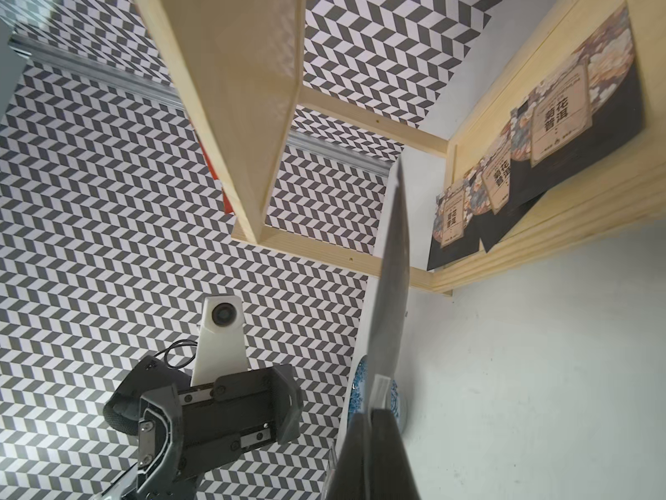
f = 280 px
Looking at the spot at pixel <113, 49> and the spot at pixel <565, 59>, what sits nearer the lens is the spot at pixel <565, 59>.
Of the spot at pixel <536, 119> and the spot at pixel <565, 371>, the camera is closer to the spot at pixel <565, 371>.
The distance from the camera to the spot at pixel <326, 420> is 0.717 m.
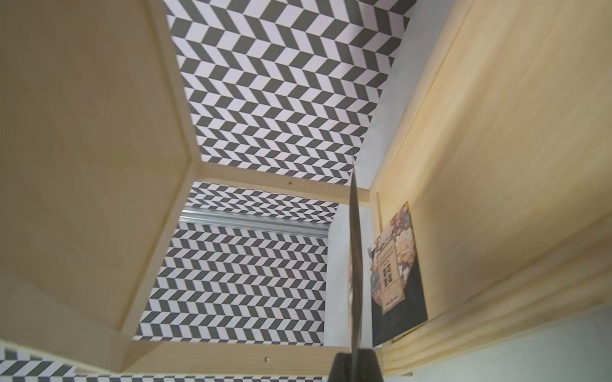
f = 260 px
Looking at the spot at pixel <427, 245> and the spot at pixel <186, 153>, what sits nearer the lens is the spot at pixel <427, 245>.
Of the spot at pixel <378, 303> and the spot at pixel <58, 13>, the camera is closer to the spot at pixel <58, 13>.
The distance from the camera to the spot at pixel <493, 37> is 0.130 m.
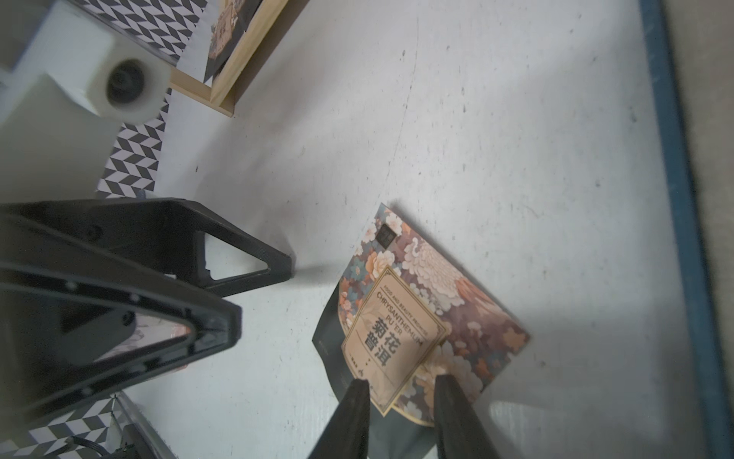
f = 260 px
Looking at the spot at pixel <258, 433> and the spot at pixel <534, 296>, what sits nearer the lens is the spot at pixel <534, 296>.
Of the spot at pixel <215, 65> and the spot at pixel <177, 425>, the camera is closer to the spot at pixel <177, 425>.
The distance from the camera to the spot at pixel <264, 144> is 0.217 m.
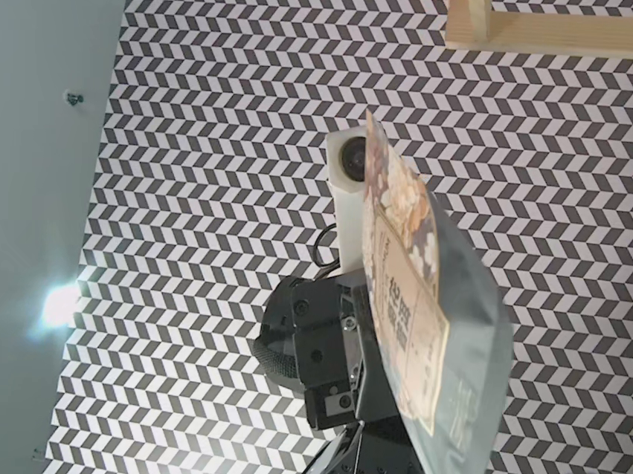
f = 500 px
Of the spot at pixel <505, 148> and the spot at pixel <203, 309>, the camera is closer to the spot at pixel <505, 148>.
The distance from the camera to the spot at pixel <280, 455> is 0.797 m.
